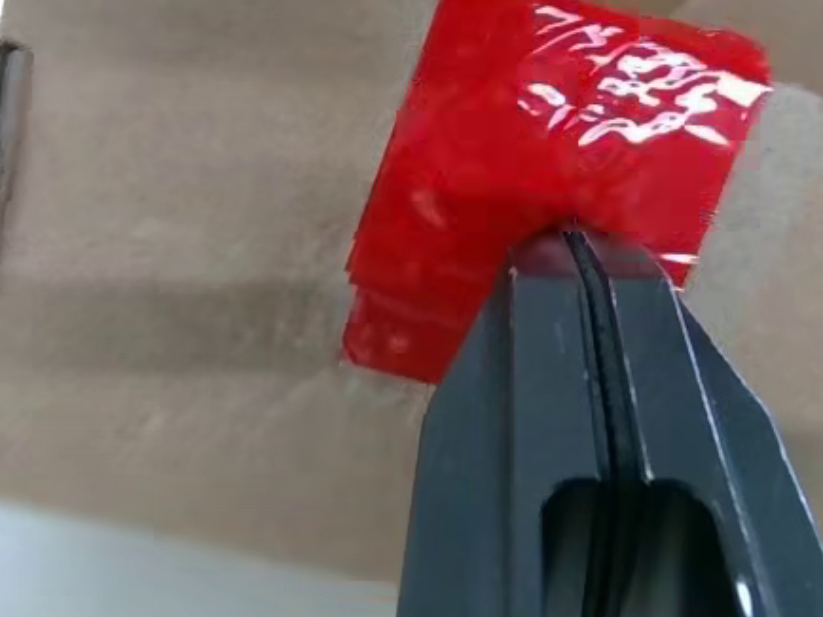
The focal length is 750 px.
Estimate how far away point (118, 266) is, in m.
0.099
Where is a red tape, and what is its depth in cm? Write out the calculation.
Location: (552, 111)
Edge pixels: (388, 144), (697, 251)
Size in pixels = √((697 - 388)² + (251 - 144)²) = 327 px
True size ≈ 4.4 cm
Depth = focal length · true size / size in pixels = 750 · 4.4 / 327 = 10.1 cm
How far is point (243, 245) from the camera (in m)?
0.102
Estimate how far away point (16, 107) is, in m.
0.092
